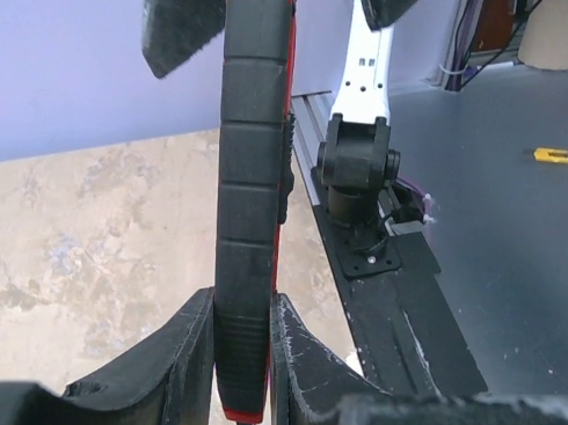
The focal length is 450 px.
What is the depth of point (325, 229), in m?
0.587
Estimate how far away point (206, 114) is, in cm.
77.9
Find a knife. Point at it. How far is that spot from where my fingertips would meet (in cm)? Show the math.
Where the fingertips would meet: at (242, 305), depth ≈ 14.8 cm
Knife: at (254, 181), depth ≈ 12.0 cm
Forward = object depth − fingertip depth = 12.0 − 14.8 = -2.8 cm
Right of the fingertips ≈ 0.5 cm
Down from the fingertips ≈ -3.7 cm
Distance = √(forward² + right² + down²) = √((-2.8)² + 0.5² + (-3.7)²) = 4.7 cm
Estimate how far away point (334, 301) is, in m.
0.523
